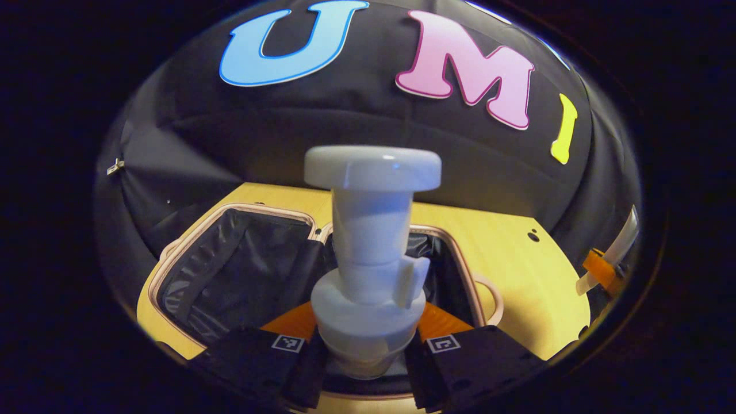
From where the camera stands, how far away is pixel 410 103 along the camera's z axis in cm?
29.7

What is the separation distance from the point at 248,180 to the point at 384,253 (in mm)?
577

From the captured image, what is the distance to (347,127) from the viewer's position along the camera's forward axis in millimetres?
341

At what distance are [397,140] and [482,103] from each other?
22.4cm

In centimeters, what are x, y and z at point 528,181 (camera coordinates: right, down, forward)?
(50.7, -10.8, 43.4)

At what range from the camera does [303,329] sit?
7.7cm

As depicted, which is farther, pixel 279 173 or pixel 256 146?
pixel 279 173

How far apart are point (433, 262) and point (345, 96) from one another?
0.383 m

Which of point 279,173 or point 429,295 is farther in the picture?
point 279,173

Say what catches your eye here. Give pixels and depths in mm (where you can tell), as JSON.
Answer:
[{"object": "open suitcase", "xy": [172, 269]}, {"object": "upright pump bottle", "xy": [371, 253], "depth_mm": 62}]

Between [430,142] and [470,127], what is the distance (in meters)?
0.104

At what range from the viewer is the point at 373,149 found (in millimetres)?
48

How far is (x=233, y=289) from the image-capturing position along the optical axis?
0.184m

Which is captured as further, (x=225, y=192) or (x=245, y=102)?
(x=225, y=192)

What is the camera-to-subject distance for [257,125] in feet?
1.058

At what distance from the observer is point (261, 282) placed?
0.207m

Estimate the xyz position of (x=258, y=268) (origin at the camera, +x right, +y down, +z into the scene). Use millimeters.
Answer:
(-168, 97, 226)

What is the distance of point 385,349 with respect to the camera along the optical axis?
0.062m
